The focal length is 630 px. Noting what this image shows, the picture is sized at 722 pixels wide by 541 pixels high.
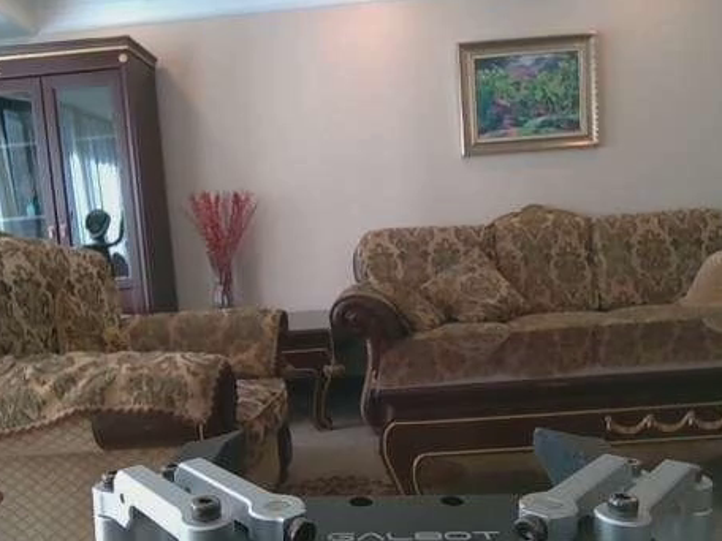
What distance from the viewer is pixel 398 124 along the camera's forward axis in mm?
3701

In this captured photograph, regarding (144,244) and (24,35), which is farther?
(24,35)

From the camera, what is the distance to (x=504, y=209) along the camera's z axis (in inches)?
145.71

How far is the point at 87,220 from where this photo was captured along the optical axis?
3.44 m

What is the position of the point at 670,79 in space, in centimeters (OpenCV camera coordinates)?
(177.8, -109.4, 361.3)

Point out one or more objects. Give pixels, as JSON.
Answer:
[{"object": "glass-fronted cabinet", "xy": [11, 165]}]

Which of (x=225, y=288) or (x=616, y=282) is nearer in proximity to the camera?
(x=616, y=282)

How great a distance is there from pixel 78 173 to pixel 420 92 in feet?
6.49

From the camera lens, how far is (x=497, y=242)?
344.6 cm

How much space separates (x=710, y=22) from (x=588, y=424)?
298.6 cm

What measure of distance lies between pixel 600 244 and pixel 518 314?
24.97 inches

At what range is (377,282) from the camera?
3.06m

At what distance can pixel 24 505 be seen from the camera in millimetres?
1504

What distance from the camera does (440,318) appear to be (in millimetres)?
3060

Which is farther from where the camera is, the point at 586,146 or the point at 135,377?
the point at 586,146

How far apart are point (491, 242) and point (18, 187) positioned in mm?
2633

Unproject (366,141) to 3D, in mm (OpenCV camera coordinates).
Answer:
(34, -757, 3716)

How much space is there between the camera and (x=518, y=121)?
366.5 centimetres
